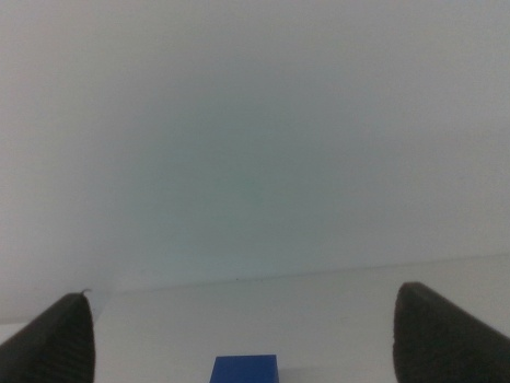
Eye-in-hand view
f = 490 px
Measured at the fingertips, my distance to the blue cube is 28.5 centimeters.
